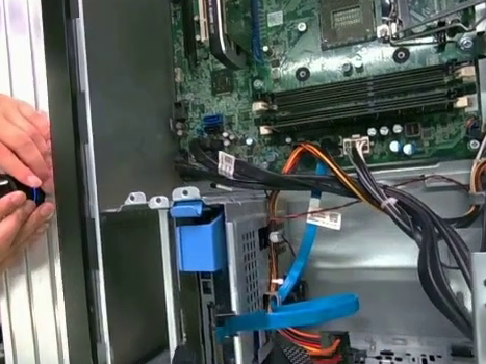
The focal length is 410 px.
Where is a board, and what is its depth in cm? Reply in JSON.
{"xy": [300, 3], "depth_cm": 34.0}
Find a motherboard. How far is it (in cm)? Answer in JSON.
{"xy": [334, 50], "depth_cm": 33.1}
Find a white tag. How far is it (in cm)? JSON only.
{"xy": [226, 159], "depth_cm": 29.5}
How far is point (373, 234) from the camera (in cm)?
34.2
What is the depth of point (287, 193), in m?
0.333
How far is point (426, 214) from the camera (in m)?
0.256
